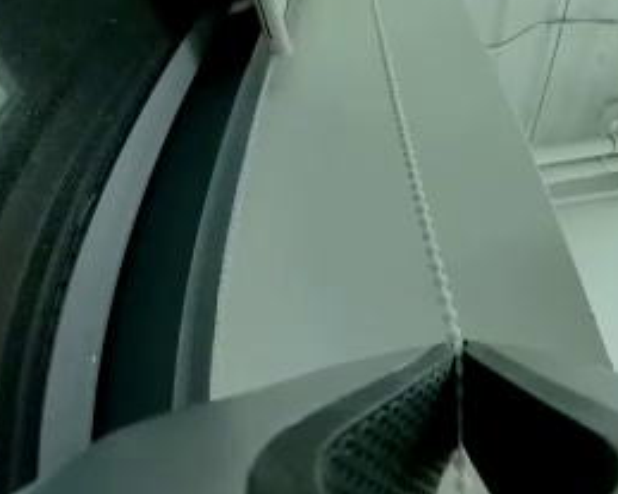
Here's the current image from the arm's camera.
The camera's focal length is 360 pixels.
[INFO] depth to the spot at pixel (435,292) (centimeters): 20.5
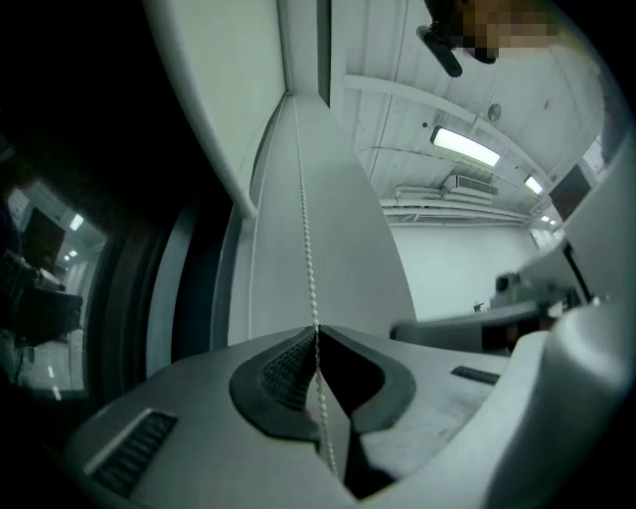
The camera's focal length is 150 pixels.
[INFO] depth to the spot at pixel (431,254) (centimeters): 197.8
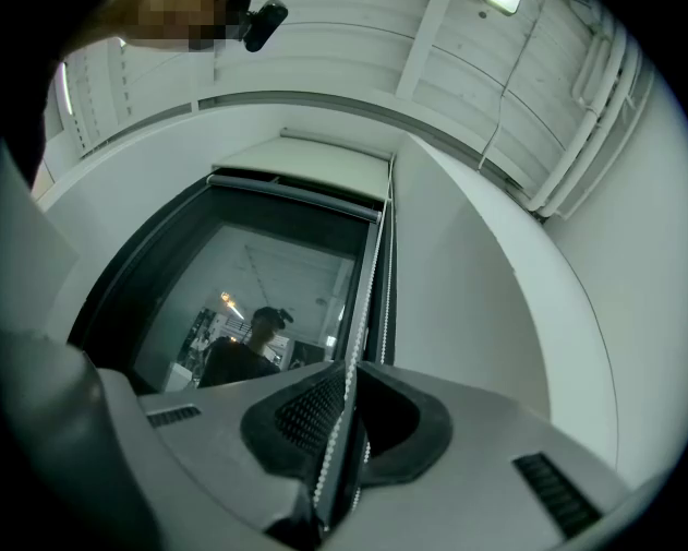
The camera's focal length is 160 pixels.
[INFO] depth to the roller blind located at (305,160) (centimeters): 64.3
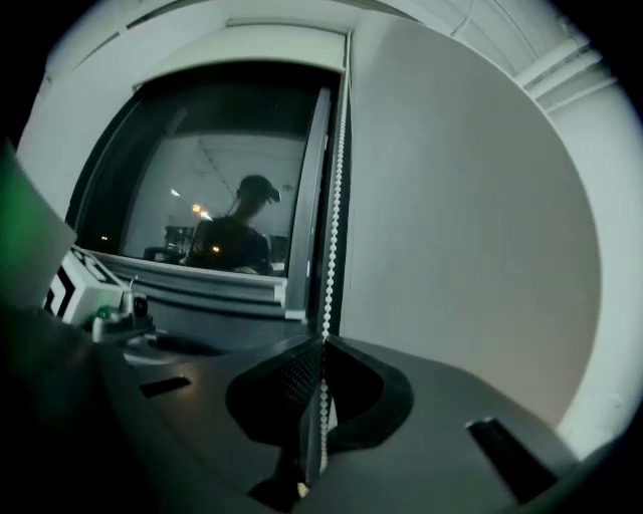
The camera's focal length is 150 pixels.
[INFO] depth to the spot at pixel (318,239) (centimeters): 25.6
